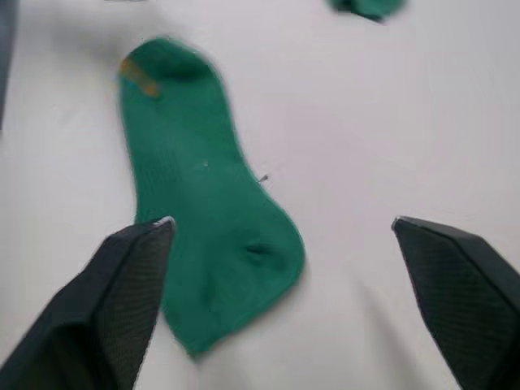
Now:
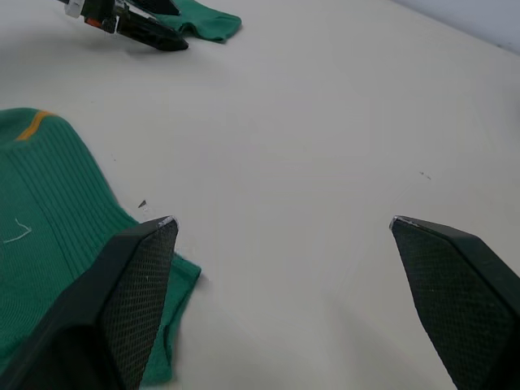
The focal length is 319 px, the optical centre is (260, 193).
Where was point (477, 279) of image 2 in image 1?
on the gripper
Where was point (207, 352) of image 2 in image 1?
[300, 344]
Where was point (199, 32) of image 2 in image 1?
[356, 6]
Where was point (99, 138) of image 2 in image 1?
[241, 104]
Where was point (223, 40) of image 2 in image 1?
[380, 18]
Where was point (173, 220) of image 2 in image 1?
on the gripper
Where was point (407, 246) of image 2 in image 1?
on the gripper
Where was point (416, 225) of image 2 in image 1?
on the gripper
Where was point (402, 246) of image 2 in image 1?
on the gripper
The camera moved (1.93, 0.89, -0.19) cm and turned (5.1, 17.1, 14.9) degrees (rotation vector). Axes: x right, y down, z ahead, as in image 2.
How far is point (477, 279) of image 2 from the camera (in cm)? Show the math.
Same point in image 1: it moves with the camera, so can't triangulate
Depth ≈ 6.3 cm
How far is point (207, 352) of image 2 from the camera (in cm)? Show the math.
Same point in image 1: (300, 344)
Lens distortion: small
Without the rotation = (300, 344) rotated by (-5.1, -17.1, -14.9) degrees = (248, 375)
Disparity in x = 248 − 207 = 41 px
Pixels from centre = 248 − 260 = -12 px
Depth = (focal length × move right − pixels from centre × move ahead) / disparity = (319 × 1.93 − (-12) × (-0.19)) / 41 = (615.67 − 2.28) / 41 = 613.39 / 41 = 15.0 cm
